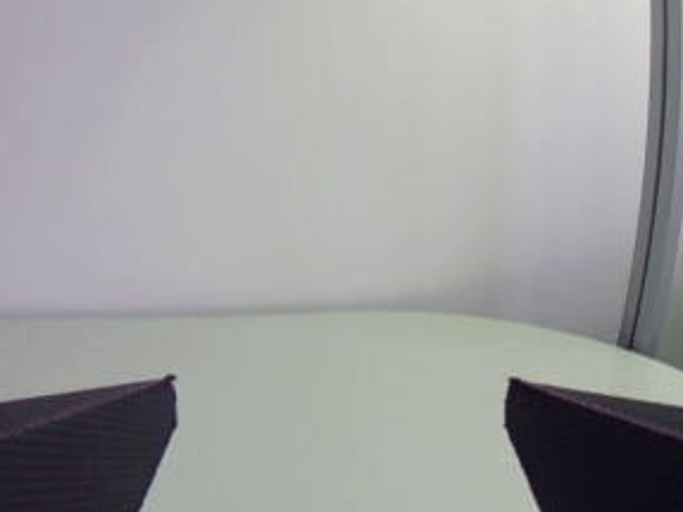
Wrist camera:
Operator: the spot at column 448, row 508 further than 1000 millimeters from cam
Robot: nope
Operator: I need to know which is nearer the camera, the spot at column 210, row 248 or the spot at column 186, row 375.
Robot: the spot at column 186, row 375
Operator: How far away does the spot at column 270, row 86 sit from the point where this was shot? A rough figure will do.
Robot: approximately 785 millimeters
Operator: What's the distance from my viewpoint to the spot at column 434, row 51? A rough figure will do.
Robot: approximately 798 millimeters
